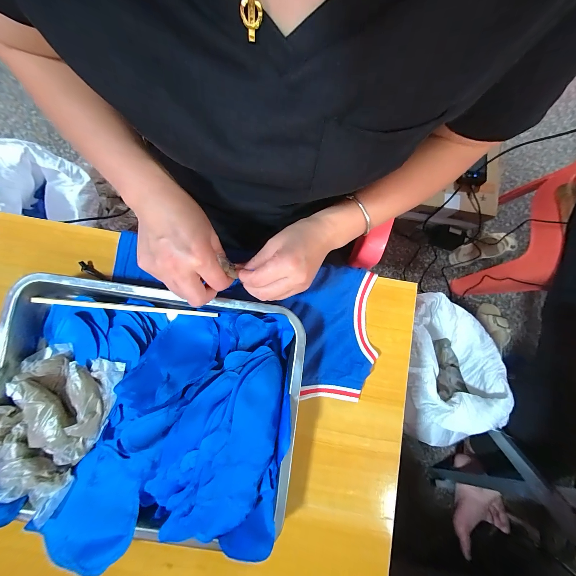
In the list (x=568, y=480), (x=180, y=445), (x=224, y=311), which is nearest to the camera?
(x=180, y=445)

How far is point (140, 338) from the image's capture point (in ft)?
0.994

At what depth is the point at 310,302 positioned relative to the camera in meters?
0.322

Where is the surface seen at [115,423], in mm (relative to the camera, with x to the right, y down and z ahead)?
(-199, 156, 278)

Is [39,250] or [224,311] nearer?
[224,311]

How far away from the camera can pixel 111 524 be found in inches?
10.85

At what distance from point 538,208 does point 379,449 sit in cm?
69.8

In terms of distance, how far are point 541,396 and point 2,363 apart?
0.907 meters

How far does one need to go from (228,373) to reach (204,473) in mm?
104

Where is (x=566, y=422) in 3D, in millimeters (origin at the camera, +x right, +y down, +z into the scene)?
(506, 244, 440)

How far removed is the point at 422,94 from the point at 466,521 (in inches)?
41.11

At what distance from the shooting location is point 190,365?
27.1 centimetres

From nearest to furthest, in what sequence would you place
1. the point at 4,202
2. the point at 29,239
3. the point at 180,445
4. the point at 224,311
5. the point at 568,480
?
the point at 180,445 → the point at 224,311 → the point at 29,239 → the point at 568,480 → the point at 4,202

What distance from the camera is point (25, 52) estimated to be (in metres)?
0.231

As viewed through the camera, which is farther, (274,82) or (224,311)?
(224,311)

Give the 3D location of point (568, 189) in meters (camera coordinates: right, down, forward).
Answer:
(0.609, -0.214, 0.526)

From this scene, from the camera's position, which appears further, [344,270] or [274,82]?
[344,270]

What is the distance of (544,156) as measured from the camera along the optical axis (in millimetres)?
1005

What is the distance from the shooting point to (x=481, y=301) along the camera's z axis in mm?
831

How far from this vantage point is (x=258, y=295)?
10.06 inches

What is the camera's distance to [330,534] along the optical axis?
0.310 metres

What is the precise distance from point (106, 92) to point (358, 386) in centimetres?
37.8

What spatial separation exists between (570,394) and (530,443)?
14.3cm
